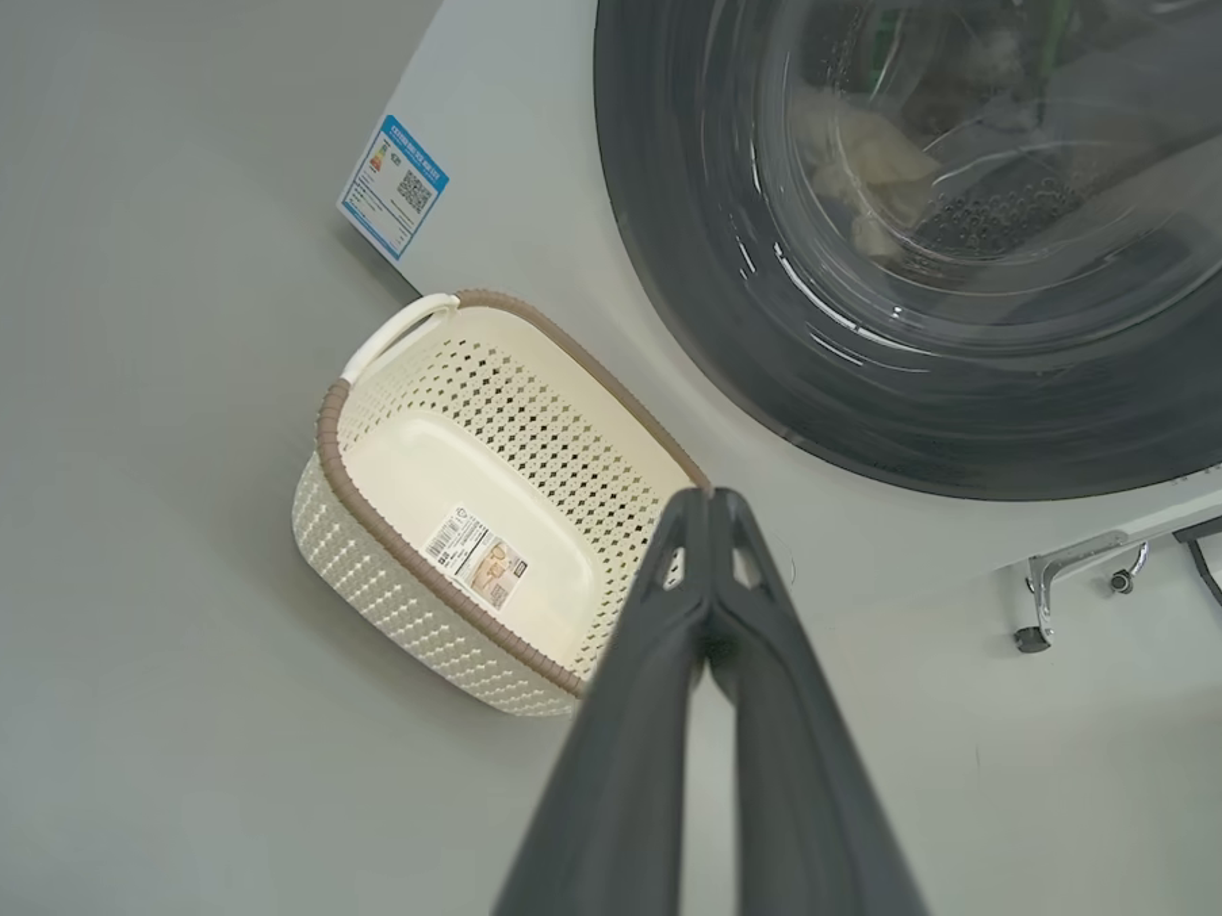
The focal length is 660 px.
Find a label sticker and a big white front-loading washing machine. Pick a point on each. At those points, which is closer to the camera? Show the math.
Label sticker: pixel (395, 190), depth ≈ 53.2 cm
Big white front-loading washing machine: pixel (1045, 237), depth ≈ 41.0 cm
Compare the depths: 41.0 < 53.2
Closer: big white front-loading washing machine
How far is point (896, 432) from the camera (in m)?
0.453
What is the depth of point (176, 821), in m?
0.341
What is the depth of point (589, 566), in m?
0.590
